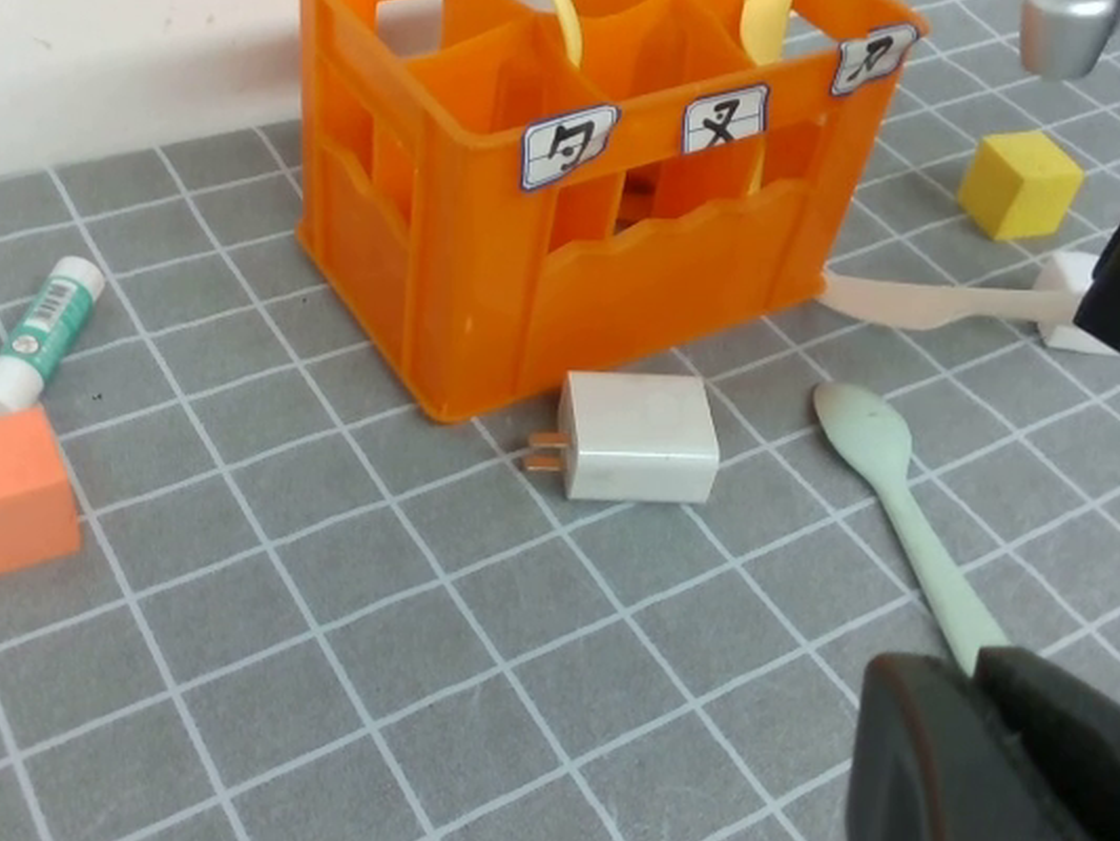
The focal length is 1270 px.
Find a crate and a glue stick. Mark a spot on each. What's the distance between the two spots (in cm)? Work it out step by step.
Crate: pixel (524, 217), depth ≈ 44.3 cm
Glue stick: pixel (15, 377), depth ≈ 47.2 cm
Gap across the image ≈ 19.4 cm
Depth gap = 47.2 − 44.3 = 2.9 cm
Total distance = √(gap across the image² + depth gap²) = √(19.4² + 2.9²) = 19.6 cm
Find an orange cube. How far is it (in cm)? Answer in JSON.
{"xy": [5, 480], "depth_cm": 41.3}
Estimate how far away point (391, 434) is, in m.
0.494
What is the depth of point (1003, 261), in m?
0.607
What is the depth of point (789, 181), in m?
0.510
